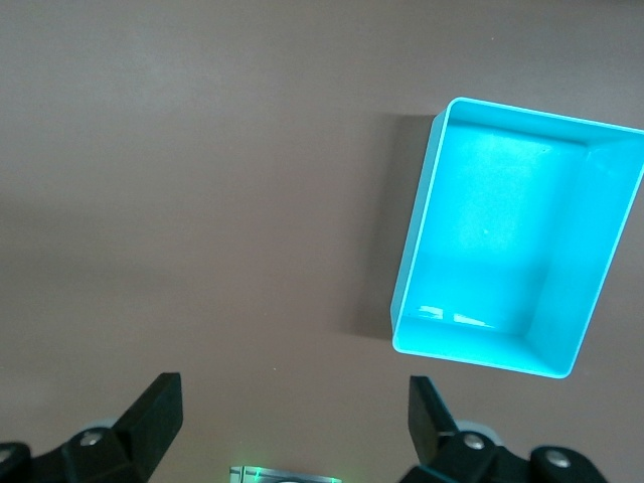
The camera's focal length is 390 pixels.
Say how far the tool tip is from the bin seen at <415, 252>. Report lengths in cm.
34.2 centimetres

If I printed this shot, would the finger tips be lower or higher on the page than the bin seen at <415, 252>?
lower

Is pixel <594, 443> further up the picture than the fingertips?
no

